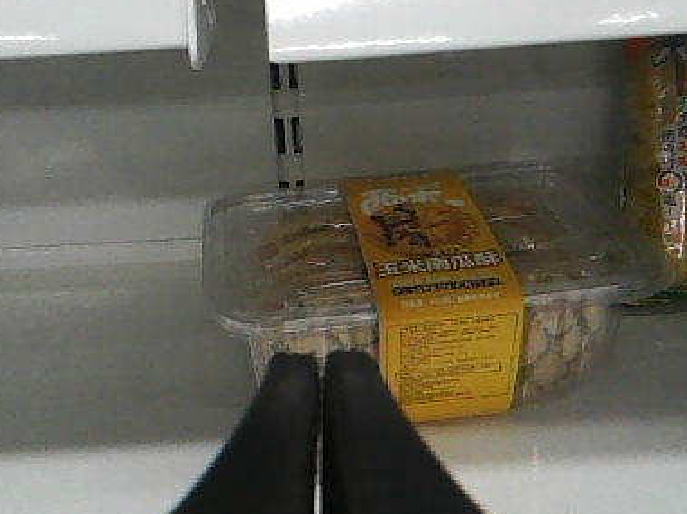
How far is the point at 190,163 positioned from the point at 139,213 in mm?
56

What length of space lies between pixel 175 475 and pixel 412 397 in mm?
130

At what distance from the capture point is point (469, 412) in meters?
0.487

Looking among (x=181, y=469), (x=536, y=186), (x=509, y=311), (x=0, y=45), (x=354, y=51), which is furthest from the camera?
(x=536, y=186)

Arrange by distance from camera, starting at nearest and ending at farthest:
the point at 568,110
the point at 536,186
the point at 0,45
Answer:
1. the point at 0,45
2. the point at 536,186
3. the point at 568,110

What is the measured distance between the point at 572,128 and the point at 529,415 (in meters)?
0.223

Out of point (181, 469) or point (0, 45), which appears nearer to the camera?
point (0, 45)

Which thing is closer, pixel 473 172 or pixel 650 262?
pixel 650 262

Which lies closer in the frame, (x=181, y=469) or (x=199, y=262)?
(x=181, y=469)

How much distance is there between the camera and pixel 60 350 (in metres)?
0.575

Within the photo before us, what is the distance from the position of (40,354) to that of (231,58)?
23.0cm

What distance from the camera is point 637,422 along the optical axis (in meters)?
0.490

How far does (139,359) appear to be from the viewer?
1.844 ft

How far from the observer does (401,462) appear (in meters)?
0.089

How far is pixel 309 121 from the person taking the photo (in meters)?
0.616

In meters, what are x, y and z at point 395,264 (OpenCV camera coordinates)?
(0.027, 0.004, 0.463)

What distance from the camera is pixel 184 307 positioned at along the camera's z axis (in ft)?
2.008

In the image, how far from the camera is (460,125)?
24.35 inches

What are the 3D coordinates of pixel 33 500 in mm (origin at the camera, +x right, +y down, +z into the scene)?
(-157, 123, 462)

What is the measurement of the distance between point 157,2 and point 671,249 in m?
0.431

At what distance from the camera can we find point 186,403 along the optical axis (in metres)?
0.524

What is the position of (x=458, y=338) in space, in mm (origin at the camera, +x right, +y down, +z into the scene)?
(57, 40, 447)

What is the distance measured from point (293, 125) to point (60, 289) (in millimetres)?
204
